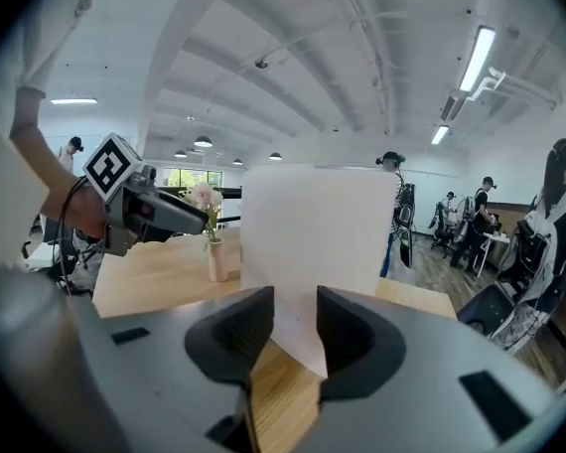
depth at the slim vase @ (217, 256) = 43 cm
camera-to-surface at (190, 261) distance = 54 cm
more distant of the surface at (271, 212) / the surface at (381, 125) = the surface at (381, 125)
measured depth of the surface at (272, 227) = 23 cm
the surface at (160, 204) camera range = 17 cm
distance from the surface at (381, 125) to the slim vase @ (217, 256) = 608 cm
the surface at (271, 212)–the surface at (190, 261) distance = 50 cm
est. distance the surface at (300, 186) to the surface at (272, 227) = 8 cm
